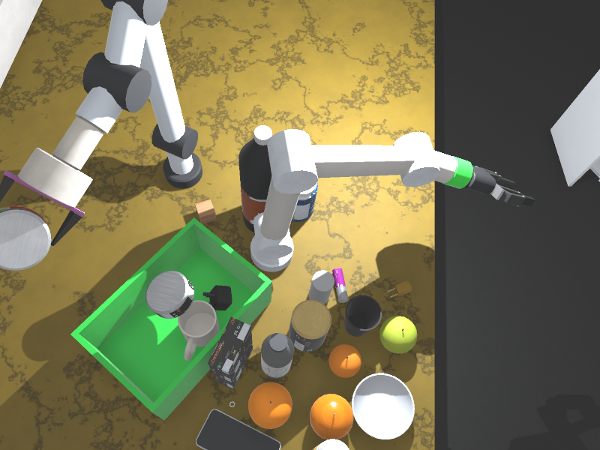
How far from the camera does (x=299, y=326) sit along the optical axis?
3.106 feet

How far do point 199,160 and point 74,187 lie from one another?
1.563ft

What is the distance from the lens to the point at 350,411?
0.937 metres

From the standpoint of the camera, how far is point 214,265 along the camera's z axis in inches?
43.37

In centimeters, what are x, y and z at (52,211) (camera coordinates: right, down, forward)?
(-53.5, -3.0, 113.5)

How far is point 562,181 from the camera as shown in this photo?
215.9 cm

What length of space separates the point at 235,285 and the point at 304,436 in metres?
0.322

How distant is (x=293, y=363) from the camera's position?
1.026 m

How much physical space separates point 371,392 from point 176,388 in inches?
14.53

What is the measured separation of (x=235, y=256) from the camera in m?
0.988

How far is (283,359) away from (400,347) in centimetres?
24.4

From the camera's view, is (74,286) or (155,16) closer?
(155,16)

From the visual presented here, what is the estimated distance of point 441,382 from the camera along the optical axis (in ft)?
5.792

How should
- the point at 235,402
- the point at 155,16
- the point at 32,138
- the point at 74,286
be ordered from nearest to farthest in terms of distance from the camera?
the point at 155,16, the point at 235,402, the point at 74,286, the point at 32,138

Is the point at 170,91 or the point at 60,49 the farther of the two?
the point at 60,49

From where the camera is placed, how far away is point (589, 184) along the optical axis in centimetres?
216.2

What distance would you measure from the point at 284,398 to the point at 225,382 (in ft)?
0.375

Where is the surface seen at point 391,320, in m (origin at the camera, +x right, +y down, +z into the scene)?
(0.178, 0.185, 1.018)

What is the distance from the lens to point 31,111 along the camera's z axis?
1.245 m

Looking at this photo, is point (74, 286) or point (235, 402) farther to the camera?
point (74, 286)

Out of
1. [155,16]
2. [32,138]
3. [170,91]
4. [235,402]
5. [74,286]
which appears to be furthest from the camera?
[32,138]

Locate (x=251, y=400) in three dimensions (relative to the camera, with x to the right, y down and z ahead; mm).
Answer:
(-86, 313, 935)

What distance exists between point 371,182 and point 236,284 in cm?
39.5
